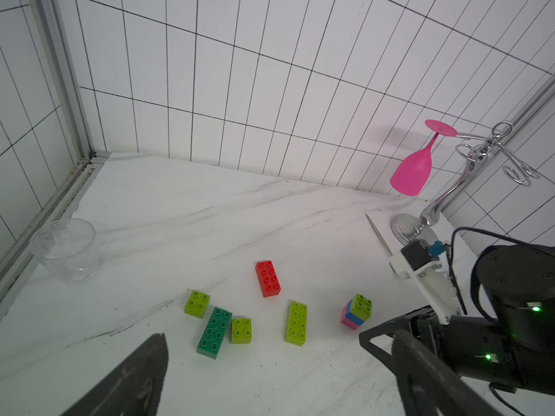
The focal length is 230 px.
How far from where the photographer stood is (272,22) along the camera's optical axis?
0.491 meters

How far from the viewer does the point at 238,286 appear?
1.436 feet

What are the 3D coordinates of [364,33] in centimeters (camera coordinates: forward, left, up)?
(52.7, -19.4, 36.6)

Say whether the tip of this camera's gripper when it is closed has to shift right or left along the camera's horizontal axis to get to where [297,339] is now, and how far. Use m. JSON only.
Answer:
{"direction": "right", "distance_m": 0.034}

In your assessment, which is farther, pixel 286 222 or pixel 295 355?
pixel 286 222

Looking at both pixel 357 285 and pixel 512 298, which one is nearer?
pixel 512 298

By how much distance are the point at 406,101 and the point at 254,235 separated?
1.749 feet

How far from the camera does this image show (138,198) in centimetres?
50.0

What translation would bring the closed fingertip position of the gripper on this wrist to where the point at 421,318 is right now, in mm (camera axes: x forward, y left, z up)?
(168, -161, -65)

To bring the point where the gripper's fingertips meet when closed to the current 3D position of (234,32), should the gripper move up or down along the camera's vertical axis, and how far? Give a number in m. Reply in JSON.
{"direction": "up", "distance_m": 0.398}

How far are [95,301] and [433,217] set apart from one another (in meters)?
0.788

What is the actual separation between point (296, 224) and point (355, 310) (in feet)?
0.775

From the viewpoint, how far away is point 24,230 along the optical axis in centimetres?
42.5

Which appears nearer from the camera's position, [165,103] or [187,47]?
[187,47]

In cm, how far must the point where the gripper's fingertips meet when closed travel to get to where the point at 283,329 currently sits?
34.8

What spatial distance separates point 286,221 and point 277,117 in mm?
260

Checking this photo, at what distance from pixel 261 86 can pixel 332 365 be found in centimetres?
56.7

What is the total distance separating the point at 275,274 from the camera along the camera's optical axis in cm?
45.6

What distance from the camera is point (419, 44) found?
1.832 ft

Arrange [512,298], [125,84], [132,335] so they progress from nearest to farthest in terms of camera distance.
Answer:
[512,298] < [132,335] < [125,84]

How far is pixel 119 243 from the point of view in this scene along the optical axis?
16.59 inches

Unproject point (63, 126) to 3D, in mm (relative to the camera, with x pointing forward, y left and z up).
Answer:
(519, 480, 172)

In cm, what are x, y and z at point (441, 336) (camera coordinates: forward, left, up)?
(25.2, -17.4, -12.9)

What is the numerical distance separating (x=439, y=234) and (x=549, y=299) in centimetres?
68.9

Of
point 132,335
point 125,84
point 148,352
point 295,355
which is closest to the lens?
point 148,352

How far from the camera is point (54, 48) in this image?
1.477 ft

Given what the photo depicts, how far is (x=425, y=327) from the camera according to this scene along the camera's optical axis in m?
0.248
